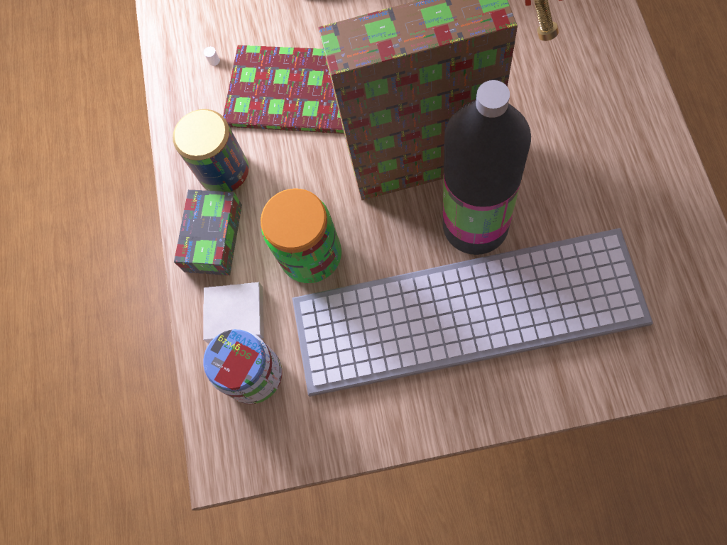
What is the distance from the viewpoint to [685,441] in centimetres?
152.5

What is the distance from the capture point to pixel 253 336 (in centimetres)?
82.5

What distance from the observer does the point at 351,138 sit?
81.3 cm

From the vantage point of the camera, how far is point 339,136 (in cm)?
100.8

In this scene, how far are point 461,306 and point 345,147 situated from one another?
28.7 centimetres

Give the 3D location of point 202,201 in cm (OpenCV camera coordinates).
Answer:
(-21.5, -9.5, 94.7)

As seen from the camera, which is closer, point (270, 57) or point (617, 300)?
point (617, 300)

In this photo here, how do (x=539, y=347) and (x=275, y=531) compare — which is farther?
(x=275, y=531)

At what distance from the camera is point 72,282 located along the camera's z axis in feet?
5.868

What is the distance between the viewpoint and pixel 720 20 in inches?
72.72

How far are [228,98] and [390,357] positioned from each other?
0.453 m

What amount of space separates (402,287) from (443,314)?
6.3cm

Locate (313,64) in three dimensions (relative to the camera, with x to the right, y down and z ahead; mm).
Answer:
(-73, -304, 1037)

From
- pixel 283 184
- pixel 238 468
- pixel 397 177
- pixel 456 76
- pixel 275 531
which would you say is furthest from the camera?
pixel 275 531

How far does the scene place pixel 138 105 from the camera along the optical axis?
1940 mm

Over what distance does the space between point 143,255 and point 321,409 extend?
1.062 m

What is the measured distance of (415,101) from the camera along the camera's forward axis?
0.773 meters

